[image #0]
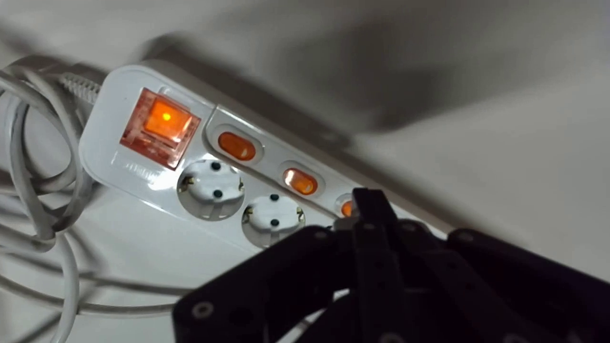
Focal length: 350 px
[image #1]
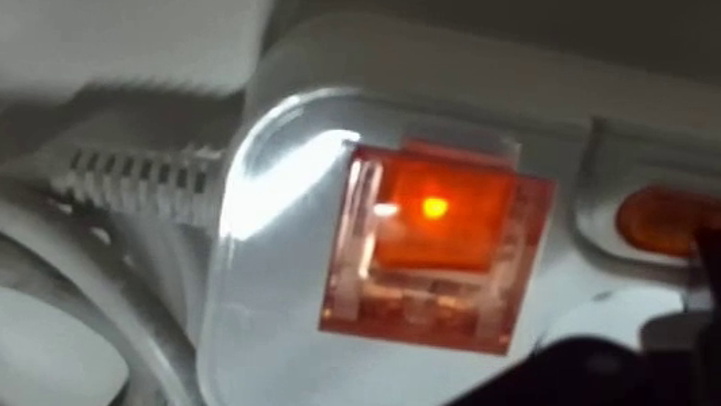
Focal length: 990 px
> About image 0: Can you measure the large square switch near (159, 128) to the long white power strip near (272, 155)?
6.3 centimetres
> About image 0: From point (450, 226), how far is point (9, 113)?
29.8 centimetres
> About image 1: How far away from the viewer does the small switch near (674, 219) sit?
15.8 centimetres
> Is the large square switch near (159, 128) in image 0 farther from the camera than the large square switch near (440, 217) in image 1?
yes
